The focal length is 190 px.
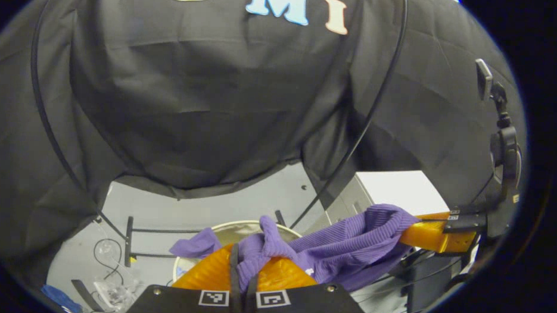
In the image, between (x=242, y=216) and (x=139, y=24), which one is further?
(x=242, y=216)

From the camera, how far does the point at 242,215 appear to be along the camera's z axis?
42.00 inches

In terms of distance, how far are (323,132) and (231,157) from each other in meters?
0.611

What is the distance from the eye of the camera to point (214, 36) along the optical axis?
57.3 cm

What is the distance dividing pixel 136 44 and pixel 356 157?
4.789 ft

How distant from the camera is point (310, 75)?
802 mm

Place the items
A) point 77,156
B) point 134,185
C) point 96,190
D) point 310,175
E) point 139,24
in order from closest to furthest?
1. point 139,24
2. point 77,156
3. point 96,190
4. point 134,185
5. point 310,175

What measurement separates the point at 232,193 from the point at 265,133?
0.493m

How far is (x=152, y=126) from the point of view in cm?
73.5

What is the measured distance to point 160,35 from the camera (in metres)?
0.494

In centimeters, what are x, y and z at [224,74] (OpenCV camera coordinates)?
(-20.7, -37.9, 68.3)

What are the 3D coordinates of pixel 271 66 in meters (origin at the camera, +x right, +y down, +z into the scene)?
(-0.014, -0.426, 0.721)

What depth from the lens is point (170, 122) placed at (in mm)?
749

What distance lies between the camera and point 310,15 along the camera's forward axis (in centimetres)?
61.8

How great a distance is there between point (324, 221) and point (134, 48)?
118.1cm

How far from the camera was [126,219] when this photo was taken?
0.730 meters

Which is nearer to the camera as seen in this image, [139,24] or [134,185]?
[139,24]
